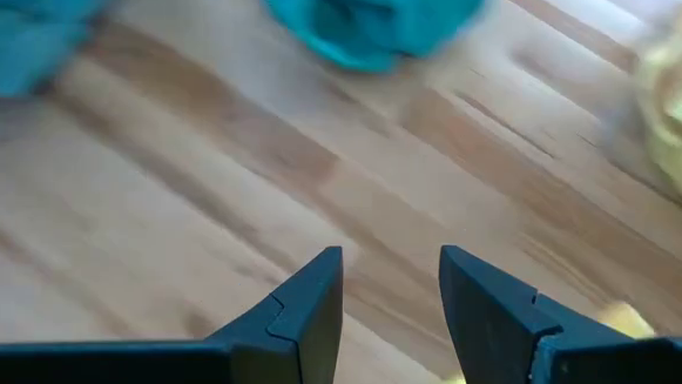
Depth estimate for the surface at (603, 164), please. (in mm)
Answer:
272 mm
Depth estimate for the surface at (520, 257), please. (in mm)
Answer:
264 mm
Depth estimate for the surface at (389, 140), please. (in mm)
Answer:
280 mm
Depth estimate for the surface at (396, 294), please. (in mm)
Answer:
264 mm
